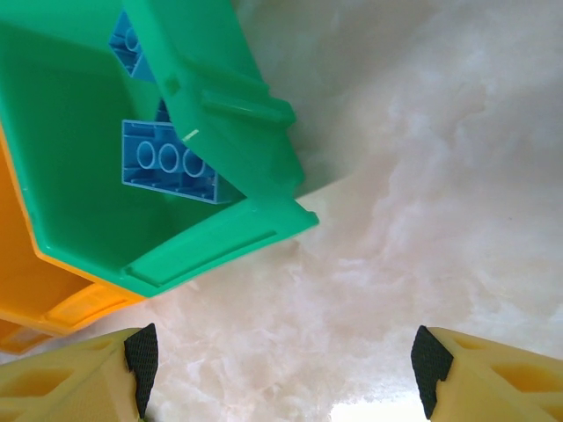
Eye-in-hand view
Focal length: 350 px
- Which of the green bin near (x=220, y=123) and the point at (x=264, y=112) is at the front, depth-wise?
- the green bin near (x=220, y=123)
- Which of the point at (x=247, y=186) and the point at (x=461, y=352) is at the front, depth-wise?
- the point at (x=461, y=352)
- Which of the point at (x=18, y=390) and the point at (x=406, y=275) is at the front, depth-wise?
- the point at (x=18, y=390)
